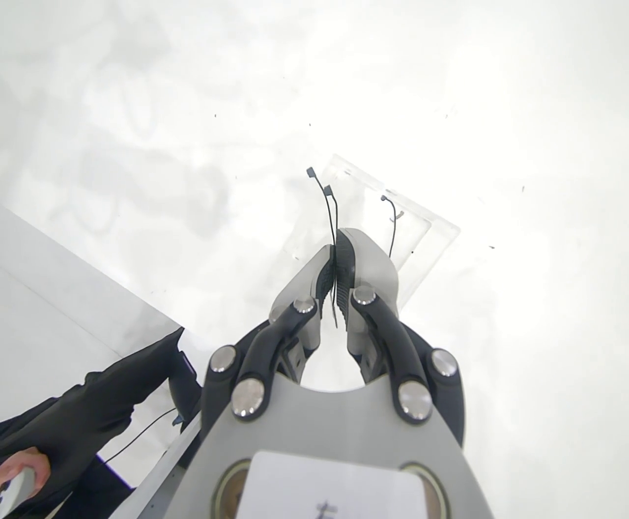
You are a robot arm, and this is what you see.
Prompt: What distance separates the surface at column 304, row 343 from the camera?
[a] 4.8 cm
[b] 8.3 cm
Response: [b] 8.3 cm

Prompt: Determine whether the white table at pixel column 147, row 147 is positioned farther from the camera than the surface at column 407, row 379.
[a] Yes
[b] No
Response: [a] Yes

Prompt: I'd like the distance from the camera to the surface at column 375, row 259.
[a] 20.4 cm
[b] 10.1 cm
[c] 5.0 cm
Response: [b] 10.1 cm

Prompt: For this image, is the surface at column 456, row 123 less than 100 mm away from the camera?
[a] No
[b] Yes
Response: [a] No

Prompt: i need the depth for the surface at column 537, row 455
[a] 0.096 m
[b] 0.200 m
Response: [b] 0.200 m

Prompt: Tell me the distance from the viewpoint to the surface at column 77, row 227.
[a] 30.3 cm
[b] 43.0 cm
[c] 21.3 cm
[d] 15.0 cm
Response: [c] 21.3 cm

